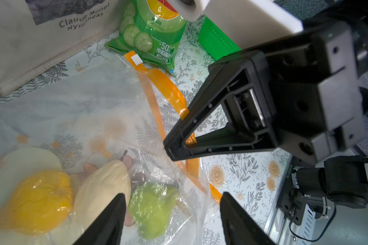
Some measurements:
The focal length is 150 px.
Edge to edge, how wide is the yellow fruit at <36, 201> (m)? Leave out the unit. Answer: 0.074
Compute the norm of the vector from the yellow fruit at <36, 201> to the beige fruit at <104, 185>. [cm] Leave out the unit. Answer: 7.9
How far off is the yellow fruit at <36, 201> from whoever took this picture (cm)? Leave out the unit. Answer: 18.5
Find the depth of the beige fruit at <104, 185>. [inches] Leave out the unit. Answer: 8.3
